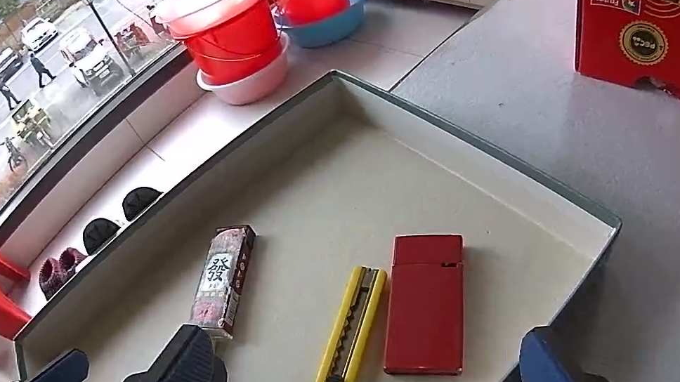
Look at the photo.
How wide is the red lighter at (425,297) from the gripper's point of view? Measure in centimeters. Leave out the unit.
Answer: 3.3
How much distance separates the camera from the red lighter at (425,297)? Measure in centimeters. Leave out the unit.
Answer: 19.1
